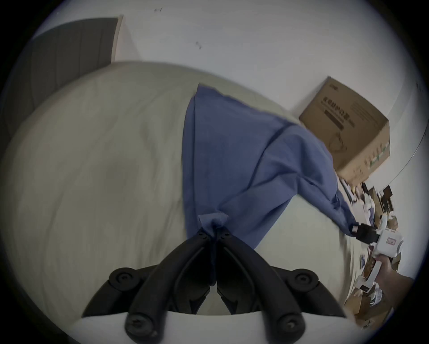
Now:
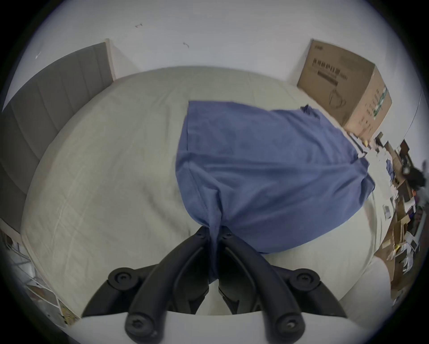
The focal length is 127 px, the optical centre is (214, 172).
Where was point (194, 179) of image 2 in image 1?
hidden
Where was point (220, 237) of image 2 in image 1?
on the gripper
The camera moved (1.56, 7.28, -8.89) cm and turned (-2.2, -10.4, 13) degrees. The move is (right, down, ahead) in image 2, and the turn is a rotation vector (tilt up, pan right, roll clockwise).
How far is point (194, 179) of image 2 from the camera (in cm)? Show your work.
Same point in image 1: hidden, so can't triangulate
Depth: about 17.2 cm
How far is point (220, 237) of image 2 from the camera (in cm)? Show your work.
Same point in image 1: it moves with the camera, so can't triangulate
Depth: about 8.5 cm
